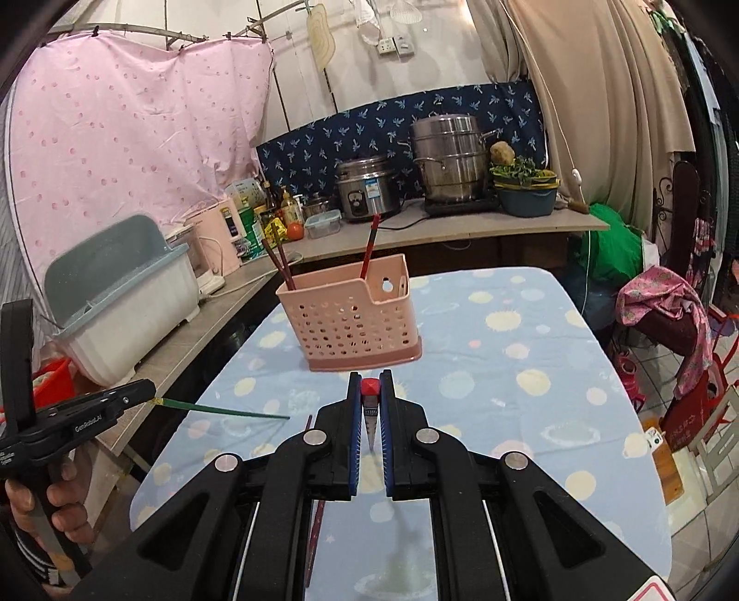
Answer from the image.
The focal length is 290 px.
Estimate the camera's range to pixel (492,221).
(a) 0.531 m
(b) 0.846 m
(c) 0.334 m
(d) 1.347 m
(b) 0.846 m
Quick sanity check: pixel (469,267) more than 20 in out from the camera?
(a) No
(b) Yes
(b) Yes
